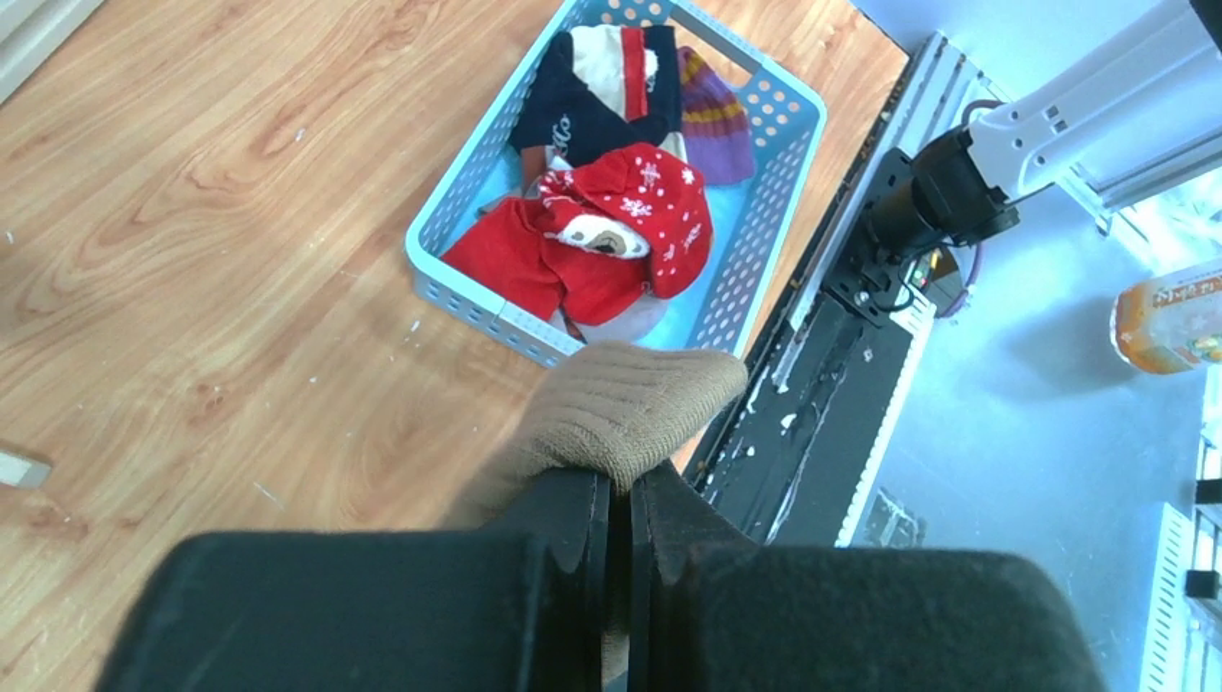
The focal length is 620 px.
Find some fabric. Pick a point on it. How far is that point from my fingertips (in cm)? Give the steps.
Where the fingertips would meet: pixel (618, 430), depth ≈ 14.9 cm
Fabric: pixel (719, 150), depth ≈ 51.4 cm
Forward = object depth - fingertip depth = 51.4 - 14.9 = 36.5 cm
Right of the fingertips ≈ 8.2 cm
Down from the fingertips ≈ -18.5 cm
Distance = sqrt(forward^2 + right^2 + down^2) = sqrt(36.5^2 + 8.2^2 + (-18.5)^2) = 41.7 cm
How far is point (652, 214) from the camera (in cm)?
41.0
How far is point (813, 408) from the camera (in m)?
0.51
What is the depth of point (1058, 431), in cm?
61.5
